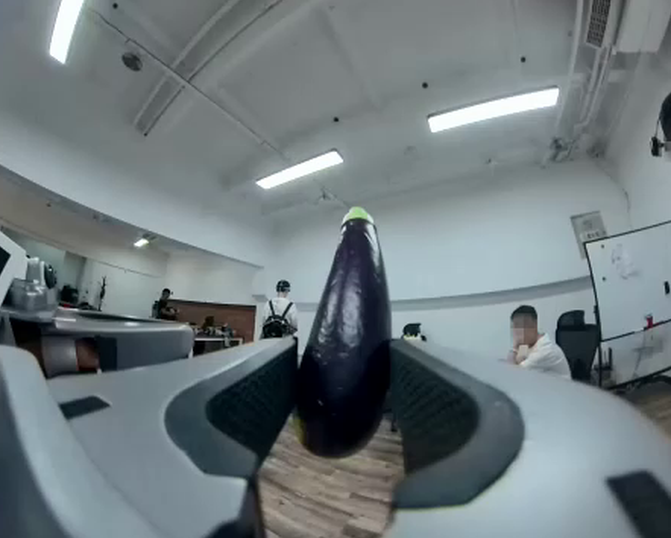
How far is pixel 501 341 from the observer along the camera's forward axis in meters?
2.62

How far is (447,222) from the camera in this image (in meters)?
3.10

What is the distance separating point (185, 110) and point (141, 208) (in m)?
1.49

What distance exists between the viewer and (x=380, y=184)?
11.380 ft

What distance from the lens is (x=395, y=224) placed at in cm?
352.7

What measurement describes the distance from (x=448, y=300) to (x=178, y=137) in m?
4.70

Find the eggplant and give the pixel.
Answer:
[348, 330]

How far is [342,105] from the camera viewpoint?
2257 millimetres

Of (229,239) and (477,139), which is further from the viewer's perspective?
(229,239)

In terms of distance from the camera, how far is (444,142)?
2.61 m

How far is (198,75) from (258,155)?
1.55m

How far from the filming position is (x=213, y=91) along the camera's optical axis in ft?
6.71

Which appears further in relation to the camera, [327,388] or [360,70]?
[360,70]

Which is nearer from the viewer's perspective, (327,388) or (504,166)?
(327,388)

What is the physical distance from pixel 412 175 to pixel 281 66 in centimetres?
237.4

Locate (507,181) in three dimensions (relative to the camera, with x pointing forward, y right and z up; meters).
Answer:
(2.665, 2.518, 1.188)

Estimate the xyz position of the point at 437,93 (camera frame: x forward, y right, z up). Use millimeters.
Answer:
(1945, 1150, 1923)

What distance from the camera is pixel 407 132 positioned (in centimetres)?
256.1
